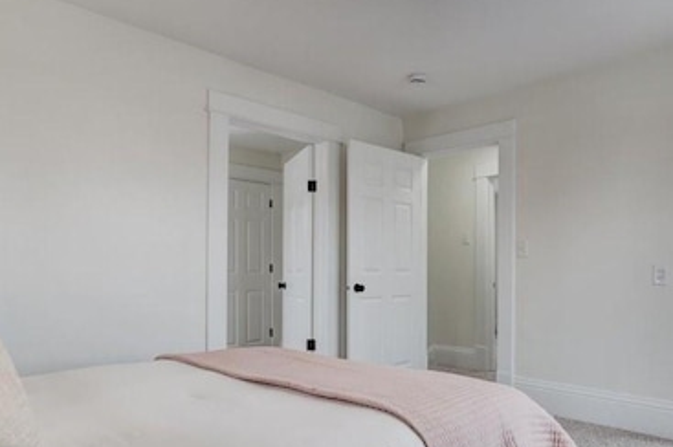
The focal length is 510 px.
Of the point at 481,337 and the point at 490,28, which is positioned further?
the point at 481,337

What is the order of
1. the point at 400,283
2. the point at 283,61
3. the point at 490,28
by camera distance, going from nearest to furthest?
the point at 490,28 < the point at 283,61 < the point at 400,283

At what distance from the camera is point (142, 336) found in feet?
10.2

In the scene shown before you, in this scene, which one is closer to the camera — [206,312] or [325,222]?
[206,312]

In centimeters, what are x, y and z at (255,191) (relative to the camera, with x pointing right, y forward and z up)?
(-89, 606, 34)

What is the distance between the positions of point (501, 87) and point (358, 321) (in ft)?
7.04

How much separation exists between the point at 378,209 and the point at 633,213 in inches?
76.1

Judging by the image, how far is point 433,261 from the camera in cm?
565

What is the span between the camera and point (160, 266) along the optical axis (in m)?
3.24

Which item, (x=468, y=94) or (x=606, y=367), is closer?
(x=606, y=367)

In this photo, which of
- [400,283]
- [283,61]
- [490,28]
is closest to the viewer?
[490,28]

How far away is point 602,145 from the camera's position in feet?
11.1

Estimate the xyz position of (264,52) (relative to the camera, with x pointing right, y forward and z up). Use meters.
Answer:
(-0.44, 3.51, 1.09)

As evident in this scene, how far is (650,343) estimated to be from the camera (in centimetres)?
299

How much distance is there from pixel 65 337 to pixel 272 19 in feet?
6.83

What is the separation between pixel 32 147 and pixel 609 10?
313cm

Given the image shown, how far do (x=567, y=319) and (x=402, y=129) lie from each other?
2316 mm

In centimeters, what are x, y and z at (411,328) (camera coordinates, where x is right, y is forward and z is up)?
(69, 442, -95)

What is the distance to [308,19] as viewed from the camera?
3.04m

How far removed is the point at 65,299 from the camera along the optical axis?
9.40 ft

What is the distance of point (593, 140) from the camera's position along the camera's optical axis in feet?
11.3

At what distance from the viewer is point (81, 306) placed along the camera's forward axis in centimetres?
291

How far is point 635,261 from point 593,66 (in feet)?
4.51
